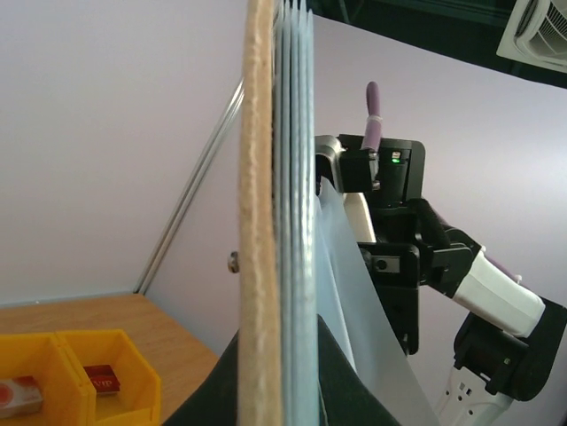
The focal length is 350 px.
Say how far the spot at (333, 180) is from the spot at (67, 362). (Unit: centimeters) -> 51.6 centimeters.
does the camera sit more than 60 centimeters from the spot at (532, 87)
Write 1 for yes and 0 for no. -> 1
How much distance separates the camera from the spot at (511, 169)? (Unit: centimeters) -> 72.9 centimeters.
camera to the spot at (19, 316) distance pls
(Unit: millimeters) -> 664 millimeters.
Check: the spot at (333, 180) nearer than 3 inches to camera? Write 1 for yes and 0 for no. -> 0
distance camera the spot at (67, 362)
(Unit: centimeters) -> 49.5 centimeters.
